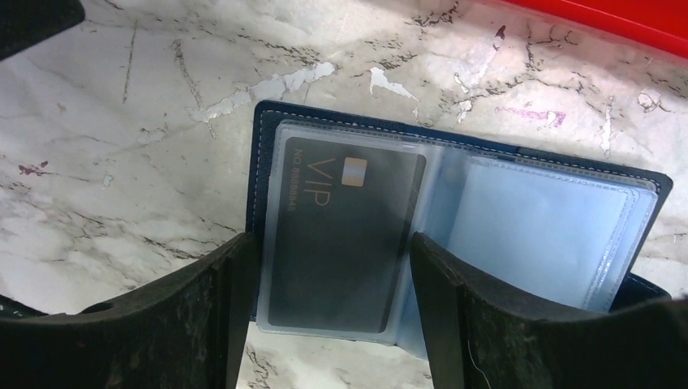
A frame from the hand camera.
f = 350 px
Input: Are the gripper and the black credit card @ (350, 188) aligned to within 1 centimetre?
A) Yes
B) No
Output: B
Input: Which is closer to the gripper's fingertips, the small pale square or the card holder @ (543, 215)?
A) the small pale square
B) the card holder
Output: A
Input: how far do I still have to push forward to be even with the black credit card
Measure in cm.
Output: 1.0 centimetres.
